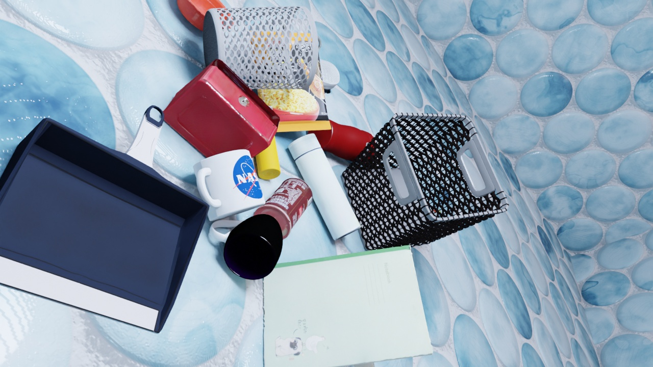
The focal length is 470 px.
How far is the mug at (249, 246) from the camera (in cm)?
75.3
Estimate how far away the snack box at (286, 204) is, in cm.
85.8
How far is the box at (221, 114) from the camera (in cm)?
78.7
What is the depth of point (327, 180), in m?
0.971
